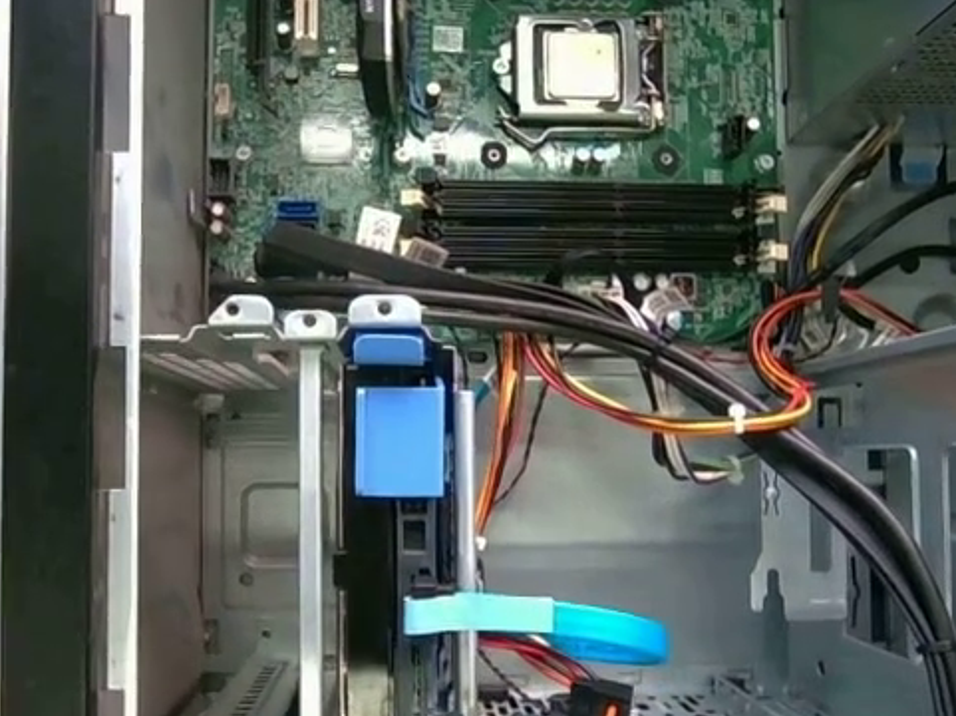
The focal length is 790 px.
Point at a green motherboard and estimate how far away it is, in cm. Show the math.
Location: (295, 136)
Opposite edges: (209, 112), (778, 112)
Apparent span = 778 - 209 = 569 px
Actual span ≈ 24.6 cm
Distance = focal length × actual span / apparent span = 790 × 24.6 / 569 = 34.2 cm
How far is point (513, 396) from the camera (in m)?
0.276
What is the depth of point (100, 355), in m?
0.171
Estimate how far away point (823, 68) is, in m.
0.321
